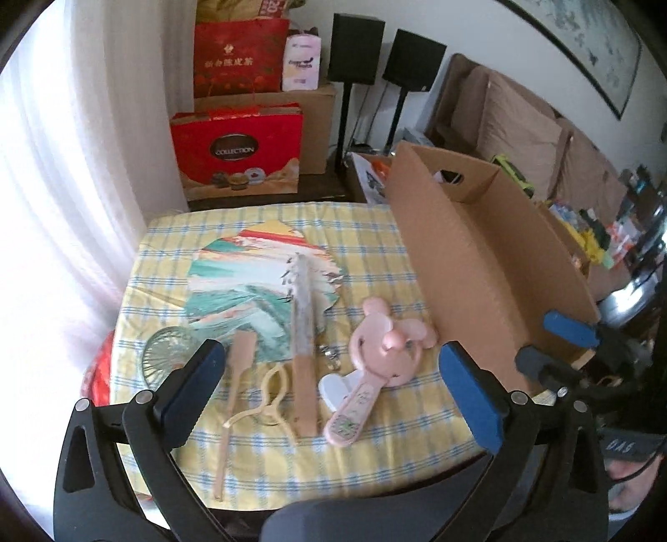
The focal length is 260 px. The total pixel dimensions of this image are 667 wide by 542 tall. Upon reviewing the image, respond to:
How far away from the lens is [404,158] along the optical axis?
35.5cm

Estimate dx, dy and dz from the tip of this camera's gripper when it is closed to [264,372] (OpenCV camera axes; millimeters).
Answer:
(-68, 71, 112)

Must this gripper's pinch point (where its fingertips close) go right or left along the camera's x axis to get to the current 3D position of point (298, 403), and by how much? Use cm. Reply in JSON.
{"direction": "left", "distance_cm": 3.2}

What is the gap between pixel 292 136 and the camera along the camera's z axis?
1.777 feet

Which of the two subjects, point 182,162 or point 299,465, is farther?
point 182,162

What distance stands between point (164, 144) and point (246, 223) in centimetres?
24.5

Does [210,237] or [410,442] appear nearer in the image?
[410,442]

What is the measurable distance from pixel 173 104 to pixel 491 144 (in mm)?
1019

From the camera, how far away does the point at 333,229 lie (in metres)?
0.373

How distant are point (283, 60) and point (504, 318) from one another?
694 mm

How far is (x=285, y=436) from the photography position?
0.206 meters

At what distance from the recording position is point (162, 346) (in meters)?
0.194

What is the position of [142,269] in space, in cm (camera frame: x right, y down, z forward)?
(-26.3, 0.1, 29.0)

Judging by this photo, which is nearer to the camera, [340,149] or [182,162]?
[182,162]

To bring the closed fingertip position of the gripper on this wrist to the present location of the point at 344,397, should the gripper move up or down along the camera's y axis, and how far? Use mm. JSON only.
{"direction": "down", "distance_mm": 88}

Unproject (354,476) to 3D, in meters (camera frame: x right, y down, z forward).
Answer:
(0.023, 0.198, 0.186)

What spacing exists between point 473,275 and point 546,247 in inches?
9.44

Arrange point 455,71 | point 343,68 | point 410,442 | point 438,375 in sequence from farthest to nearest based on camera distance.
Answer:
point 455,71, point 343,68, point 438,375, point 410,442

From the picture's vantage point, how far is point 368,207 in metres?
0.415

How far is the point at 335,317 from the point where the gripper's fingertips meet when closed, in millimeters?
163

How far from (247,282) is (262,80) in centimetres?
51.8

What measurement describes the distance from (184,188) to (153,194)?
0.236 m

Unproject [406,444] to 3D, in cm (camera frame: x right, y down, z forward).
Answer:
(7.7, 17.9, 21.1)

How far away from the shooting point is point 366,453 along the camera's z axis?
0.203 m

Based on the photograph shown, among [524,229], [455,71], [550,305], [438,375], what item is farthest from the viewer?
[455,71]

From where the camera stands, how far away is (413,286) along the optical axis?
13.19 inches

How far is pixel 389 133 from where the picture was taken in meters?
1.008
